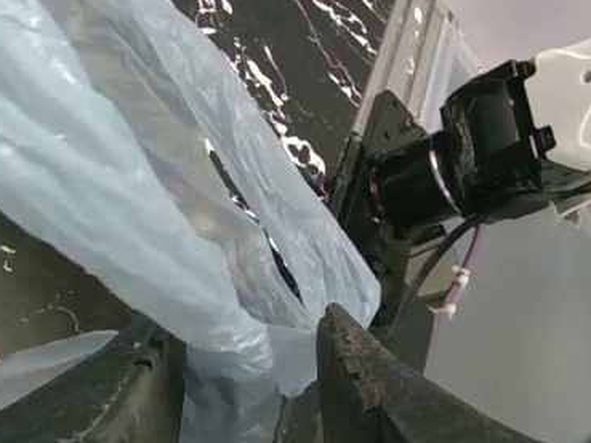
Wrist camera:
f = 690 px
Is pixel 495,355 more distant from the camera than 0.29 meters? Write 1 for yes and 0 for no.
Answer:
1
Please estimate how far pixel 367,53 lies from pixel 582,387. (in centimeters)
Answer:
39.6 centimeters
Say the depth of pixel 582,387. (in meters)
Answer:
0.698 meters
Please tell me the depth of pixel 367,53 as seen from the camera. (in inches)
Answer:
23.2 inches
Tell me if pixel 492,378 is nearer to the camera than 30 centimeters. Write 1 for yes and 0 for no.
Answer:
0
